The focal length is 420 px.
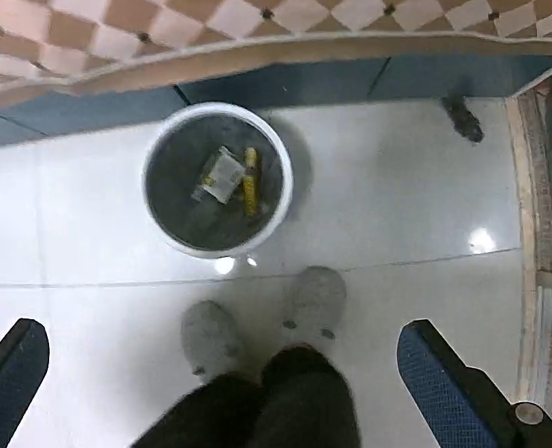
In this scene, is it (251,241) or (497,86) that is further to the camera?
(497,86)

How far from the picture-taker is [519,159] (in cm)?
90.5

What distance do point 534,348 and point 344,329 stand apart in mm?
526

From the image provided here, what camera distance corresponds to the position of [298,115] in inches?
36.29

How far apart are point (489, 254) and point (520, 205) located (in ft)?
0.486

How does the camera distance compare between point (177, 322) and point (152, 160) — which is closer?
point (152, 160)

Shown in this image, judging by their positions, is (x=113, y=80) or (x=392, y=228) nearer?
(x=113, y=80)

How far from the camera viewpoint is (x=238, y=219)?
2.701 ft

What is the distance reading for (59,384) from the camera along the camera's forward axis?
929 millimetres

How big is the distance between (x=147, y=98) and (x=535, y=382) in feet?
3.724

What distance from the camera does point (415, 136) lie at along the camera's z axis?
0.918 metres

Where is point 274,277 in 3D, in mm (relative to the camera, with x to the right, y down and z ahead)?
(-2, 116, 923)

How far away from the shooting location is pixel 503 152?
916 mm

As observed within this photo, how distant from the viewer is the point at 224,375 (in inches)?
33.22

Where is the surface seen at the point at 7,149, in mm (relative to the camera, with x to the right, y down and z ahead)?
(-697, -191, 934)

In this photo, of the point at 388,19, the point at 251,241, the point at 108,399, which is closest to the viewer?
the point at 388,19

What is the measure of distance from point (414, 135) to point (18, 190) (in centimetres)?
98.3

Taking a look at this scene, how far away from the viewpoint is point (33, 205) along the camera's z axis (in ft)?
3.063

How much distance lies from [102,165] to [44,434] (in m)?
0.759

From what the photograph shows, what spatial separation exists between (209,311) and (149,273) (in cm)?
16.8

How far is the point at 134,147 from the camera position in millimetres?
928

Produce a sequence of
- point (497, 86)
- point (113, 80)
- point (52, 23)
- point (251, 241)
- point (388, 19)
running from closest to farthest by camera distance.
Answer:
point (52, 23) → point (388, 19) → point (113, 80) → point (251, 241) → point (497, 86)

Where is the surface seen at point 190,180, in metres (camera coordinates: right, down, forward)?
(-0.170, -0.087, 0.826)
